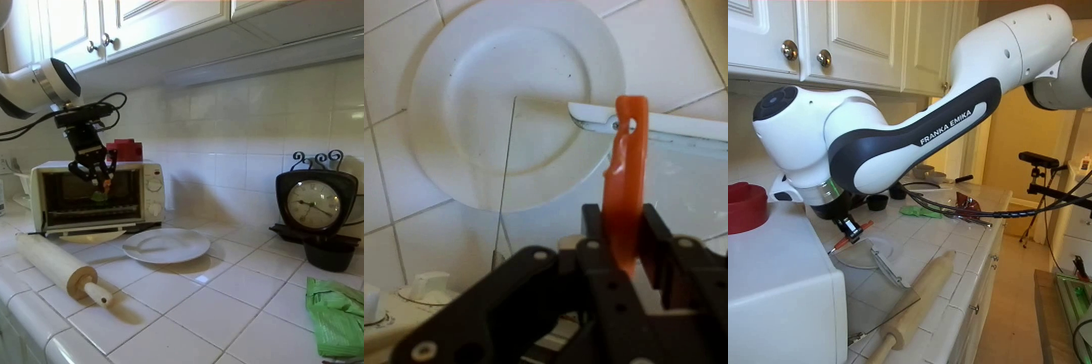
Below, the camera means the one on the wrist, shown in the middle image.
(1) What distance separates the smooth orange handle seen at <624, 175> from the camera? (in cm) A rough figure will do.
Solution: 16
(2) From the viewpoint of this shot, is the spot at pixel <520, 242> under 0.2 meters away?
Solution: No
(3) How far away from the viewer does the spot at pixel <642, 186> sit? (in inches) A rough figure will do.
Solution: 6
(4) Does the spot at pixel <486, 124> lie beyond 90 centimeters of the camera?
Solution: No
